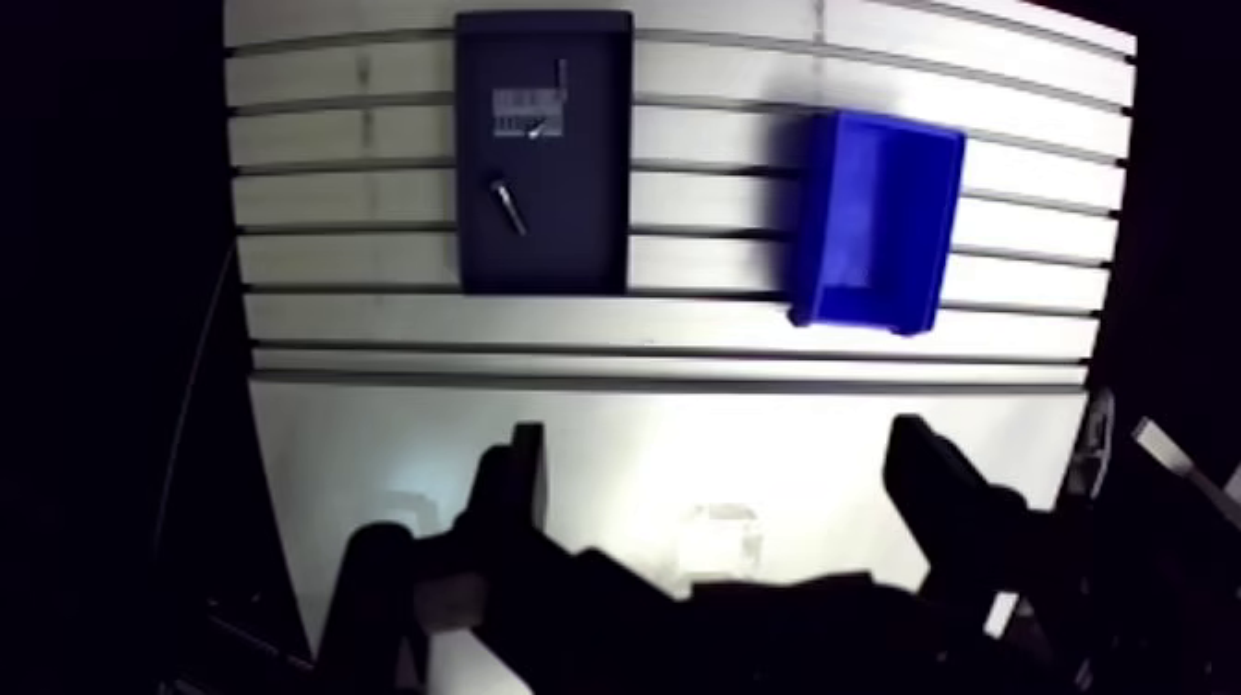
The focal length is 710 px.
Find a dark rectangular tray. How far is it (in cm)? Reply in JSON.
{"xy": [543, 241], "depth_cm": 53.6}
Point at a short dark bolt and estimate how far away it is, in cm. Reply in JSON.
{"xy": [505, 202], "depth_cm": 51.2}
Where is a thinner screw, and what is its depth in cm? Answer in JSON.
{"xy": [547, 122], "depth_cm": 50.1}
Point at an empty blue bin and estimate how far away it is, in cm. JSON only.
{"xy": [876, 219], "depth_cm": 53.2}
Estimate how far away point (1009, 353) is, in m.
0.578
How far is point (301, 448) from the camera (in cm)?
59.0
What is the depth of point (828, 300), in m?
0.539
